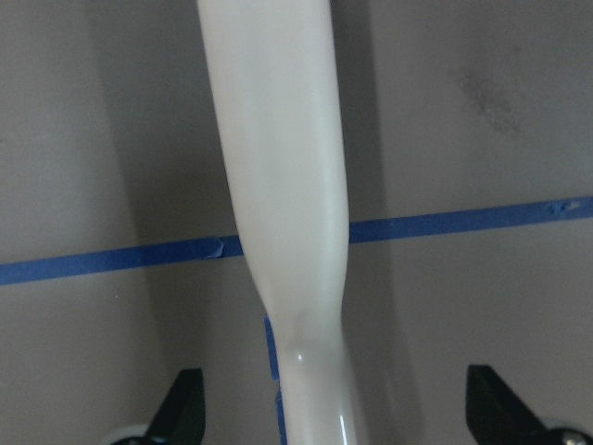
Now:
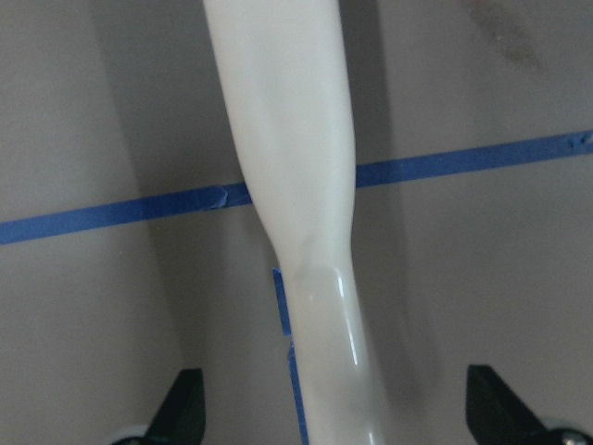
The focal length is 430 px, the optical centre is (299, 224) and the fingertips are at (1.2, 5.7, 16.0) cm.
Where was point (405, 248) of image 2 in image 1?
[392, 301]
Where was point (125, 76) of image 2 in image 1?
[129, 131]
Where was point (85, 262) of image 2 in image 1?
[81, 304]
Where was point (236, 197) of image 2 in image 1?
[232, 248]
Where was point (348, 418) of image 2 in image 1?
out of view
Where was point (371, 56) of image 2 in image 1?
[366, 124]
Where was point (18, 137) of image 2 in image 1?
[20, 184]
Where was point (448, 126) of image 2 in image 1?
[437, 189]
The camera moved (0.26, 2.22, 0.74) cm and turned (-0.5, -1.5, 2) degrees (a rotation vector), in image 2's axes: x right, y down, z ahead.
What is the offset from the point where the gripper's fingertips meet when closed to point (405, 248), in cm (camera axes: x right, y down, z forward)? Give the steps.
In image 1: (392, 301)
Lens distortion: small
Without the rotation = (392, 301) rotated by (0.5, 1.5, -2) degrees = (406, 294)
Parallax in y = 294 − 248 = 46 px
Pixels from centre = 294 − 224 = 70 px
Depth = (focal length × move down − pixels from centre × move ahead) ÷ parallax = (430 × 2.22 − 70 × 0.74) ÷ 46 = (954.6 − 51.8) ÷ 46 = 902.8 ÷ 46 = 19.6 cm
Right of the camera = (x − centre x) × depth ÷ focal length = (405 − 299) × 19.6 ÷ 430 = 4.8 cm
Down from the camera = (y − centre y) × depth ÷ focal length = (248 − 224) × 19.6 ÷ 430 = 1.1 cm
From the fingertips = (right, down, depth) − fingertips = (4.8, 1.1, 19.6) − (1.2, 5.7, 16.0) = (3.6, -4.6, 3.6) cm
Would closing now pinch that exact spot? no
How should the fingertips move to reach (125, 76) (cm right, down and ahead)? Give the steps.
In image 1: (129, 131)
Lens distortion: small
Without the rotation = (129, 131) rotated by (0.5, 1.5, -2) degrees = (138, 134)
Parallax in y = 134 − 76 = 58 px
Pixels from centre = 134 − 224 = -90 px
Depth = (focal length × move down − pixels from centre × move ahead) ÷ parallax = (430 × 2.22 − (-90) × 0.74) ÷ 58 = (954.6 − (-66.6)) ÷ 58 = 1021.2 ÷ 58 = 17.6 cm
Right of the camera = (x − centre x) × depth ÷ focal length = (125 − 299) × 17.6 ÷ 430 = -7.1 cm
Down from the camera = (y − centre y) × depth ÷ focal length = (76 − 224) × 17.6 ÷ 430 = -6.1 cm
From the fingertips = (right, down, depth) − fingertips = (-7.1, -6.1, 17.6) − (1.2, 5.7, 16.0) = (-8.3, -11.8, 1.6) cm
Would closing now pinch that exact spot? no
